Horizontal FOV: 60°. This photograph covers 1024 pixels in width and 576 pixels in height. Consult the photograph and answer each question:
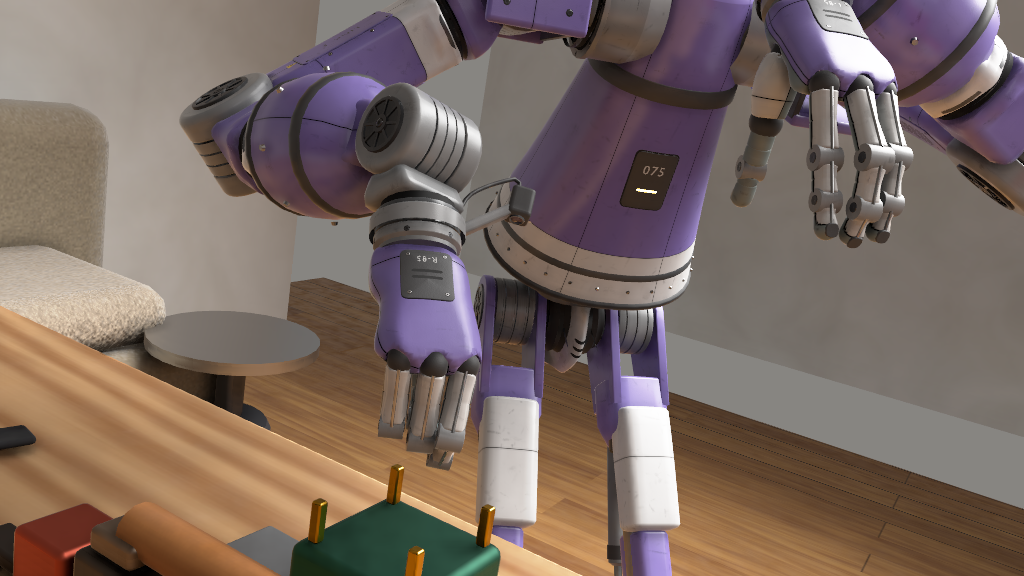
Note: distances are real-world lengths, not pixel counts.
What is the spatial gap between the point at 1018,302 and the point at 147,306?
3.38m

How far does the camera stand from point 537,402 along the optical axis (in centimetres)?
114.7

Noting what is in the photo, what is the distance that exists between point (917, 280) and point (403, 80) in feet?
11.59

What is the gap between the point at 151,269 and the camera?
2614mm

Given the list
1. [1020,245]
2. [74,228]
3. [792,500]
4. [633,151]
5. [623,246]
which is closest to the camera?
[633,151]

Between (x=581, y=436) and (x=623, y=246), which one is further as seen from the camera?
(x=581, y=436)

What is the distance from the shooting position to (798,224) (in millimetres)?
4092

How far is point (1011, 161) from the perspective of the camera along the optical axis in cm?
69.6

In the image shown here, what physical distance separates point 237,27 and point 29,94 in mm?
672

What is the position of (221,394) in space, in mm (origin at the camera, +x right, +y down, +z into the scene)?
(-625, 229, 1906)

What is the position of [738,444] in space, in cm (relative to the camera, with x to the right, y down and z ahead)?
(79.2, 54.7, 309.6)

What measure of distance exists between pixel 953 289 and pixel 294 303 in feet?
9.37

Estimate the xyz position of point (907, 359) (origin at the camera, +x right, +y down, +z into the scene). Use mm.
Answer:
(1747, 316, 3911)

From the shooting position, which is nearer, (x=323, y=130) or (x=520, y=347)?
(x=323, y=130)

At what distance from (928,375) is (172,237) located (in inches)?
123.50

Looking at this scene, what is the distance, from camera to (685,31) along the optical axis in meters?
0.91

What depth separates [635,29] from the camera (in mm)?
889

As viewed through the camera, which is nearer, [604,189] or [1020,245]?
[604,189]

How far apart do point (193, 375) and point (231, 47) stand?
120.5cm

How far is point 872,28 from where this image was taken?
619 millimetres

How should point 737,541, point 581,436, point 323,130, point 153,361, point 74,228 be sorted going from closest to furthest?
point 323,130, point 153,361, point 74,228, point 737,541, point 581,436

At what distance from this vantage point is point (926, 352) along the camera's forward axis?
152.27 inches

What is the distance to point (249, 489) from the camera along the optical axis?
28.61 inches
